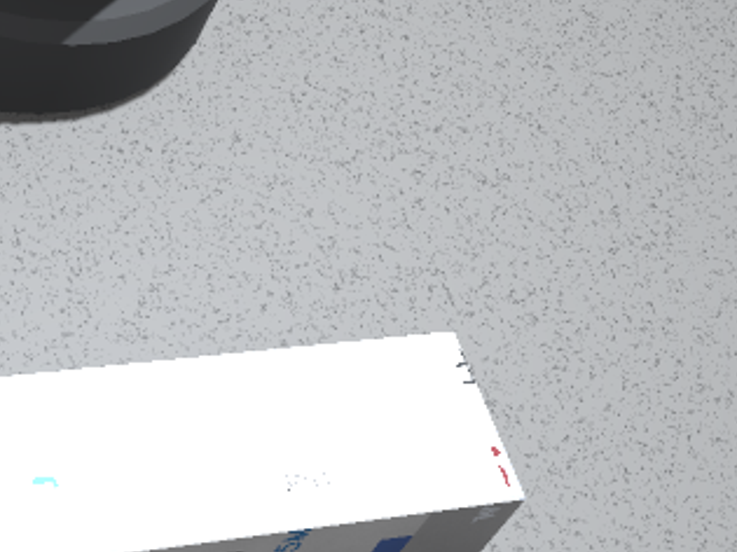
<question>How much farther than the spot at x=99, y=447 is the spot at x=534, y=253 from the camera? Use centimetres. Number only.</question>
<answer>13.2</answer>
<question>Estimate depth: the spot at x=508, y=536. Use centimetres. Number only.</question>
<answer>59.9</answer>
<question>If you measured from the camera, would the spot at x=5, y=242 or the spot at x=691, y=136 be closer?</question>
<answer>spot at x=5, y=242</answer>
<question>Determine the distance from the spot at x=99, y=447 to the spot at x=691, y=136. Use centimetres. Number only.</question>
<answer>24.3</answer>
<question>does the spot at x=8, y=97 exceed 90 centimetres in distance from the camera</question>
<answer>No</answer>
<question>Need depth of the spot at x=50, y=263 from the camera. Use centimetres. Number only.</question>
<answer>59.2</answer>
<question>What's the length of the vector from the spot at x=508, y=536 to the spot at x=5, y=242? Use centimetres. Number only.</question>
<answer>13.7</answer>
